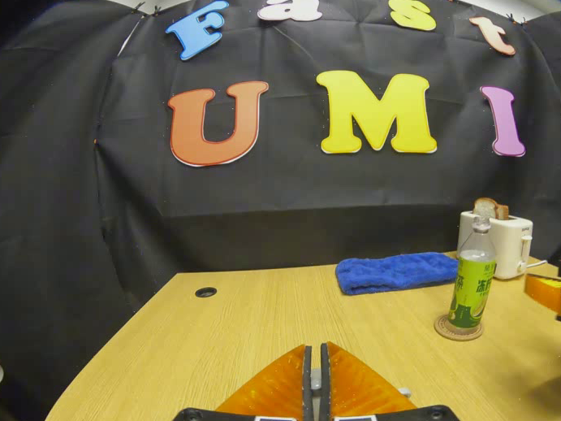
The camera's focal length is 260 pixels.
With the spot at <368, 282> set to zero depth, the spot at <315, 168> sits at 18.0 cm.
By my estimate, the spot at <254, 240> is 69.3 cm from the camera.
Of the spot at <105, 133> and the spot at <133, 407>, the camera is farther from the spot at <105, 133>.
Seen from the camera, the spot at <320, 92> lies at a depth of 67.0 cm.
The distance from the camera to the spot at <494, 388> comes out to 15.2 cm.
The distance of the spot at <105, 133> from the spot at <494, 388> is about 109.9 cm.
